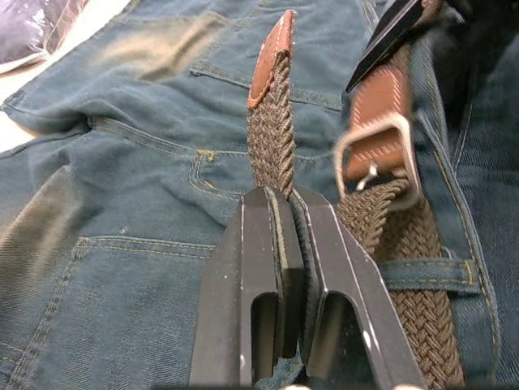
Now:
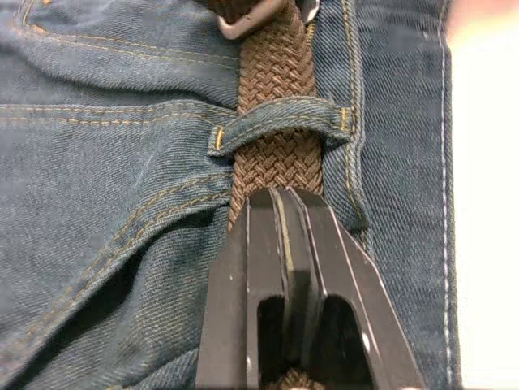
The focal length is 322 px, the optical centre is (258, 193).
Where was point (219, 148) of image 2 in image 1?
hidden
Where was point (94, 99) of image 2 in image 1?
hidden
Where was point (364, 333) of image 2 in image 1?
on the gripper
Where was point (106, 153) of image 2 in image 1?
hidden
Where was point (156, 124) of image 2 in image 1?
hidden
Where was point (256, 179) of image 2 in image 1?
hidden
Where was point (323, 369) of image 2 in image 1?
on the gripper
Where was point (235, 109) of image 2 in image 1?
hidden
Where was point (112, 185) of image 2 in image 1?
hidden
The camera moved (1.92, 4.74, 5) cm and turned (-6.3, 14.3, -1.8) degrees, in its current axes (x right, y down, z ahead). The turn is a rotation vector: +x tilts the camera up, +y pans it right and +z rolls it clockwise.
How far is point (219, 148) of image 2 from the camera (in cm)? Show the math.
In image 1: hidden, so can't triangulate
Depth ≈ 11.0 cm
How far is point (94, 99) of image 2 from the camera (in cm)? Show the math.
In image 1: hidden, so can't triangulate
Depth ≈ 13.3 cm
